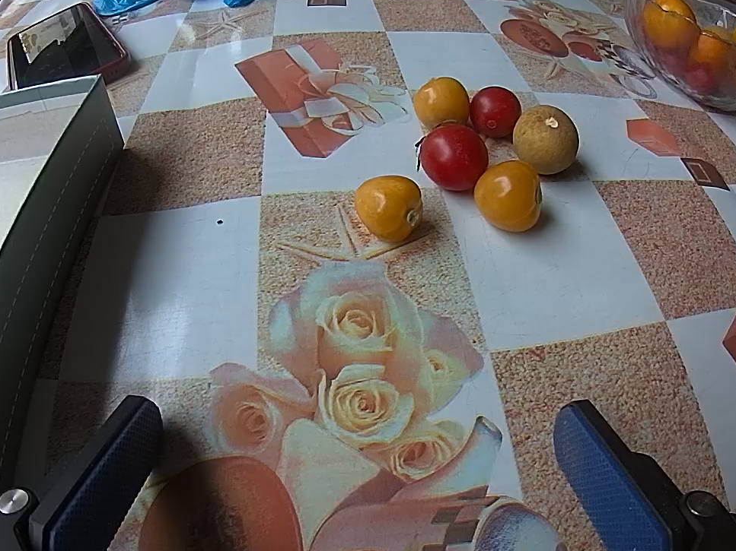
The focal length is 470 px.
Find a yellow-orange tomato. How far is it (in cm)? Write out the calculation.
Location: (510, 189)
Edge pixels: (508, 160), (508, 230)
Size in pixels = 230 - 160 = 70 px
Actual size ~ 2.2 cm
Depth = focal length * actual size / size in pixels = 470 * 2.2 / 70 = 14.8 cm
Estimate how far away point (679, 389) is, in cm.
11.4
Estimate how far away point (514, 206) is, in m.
0.14
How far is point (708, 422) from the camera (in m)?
0.11
